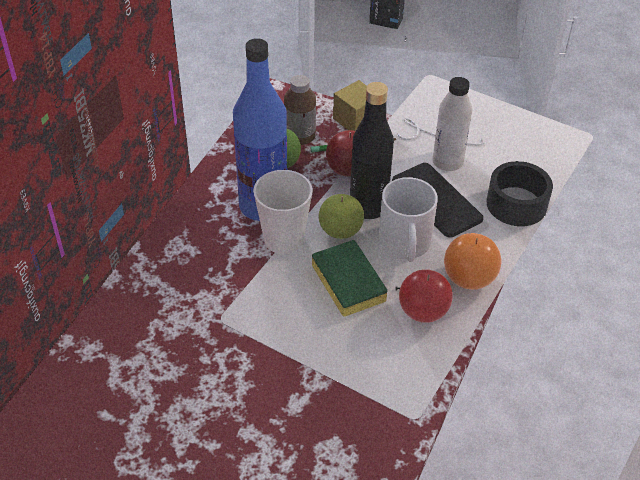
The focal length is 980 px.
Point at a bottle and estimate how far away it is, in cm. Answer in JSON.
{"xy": [301, 109], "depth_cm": 155.7}
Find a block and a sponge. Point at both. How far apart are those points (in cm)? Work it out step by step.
Block: at (350, 105), depth ≈ 159.6 cm
Sponge: at (349, 278), depth ≈ 138.5 cm
Offset in the image plane ≈ 27.5 cm
Depth offset = 159.6 − 138.5 = 21.1 cm
Straight-line distance = √(offset in the image plane² + depth offset²) = √(27.5² + 21.1²) = 34.7 cm
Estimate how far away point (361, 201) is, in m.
1.476
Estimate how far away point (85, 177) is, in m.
1.650
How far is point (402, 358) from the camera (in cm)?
132.5
